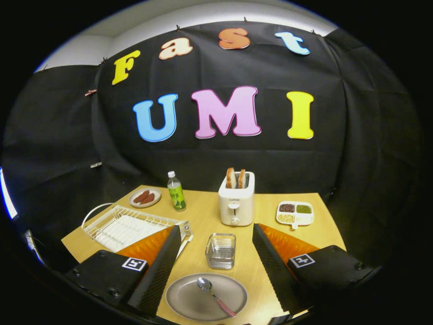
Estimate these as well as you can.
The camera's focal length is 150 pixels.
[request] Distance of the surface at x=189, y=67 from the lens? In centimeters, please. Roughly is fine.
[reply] around 68 cm
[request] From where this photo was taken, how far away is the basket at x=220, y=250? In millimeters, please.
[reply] around 386 mm
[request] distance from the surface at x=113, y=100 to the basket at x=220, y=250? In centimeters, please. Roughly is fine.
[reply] around 124 cm
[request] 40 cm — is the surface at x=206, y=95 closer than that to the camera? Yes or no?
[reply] no
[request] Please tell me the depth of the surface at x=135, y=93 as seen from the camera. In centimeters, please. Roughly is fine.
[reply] around 77 cm
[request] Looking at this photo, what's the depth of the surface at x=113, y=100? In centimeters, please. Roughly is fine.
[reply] around 81 cm
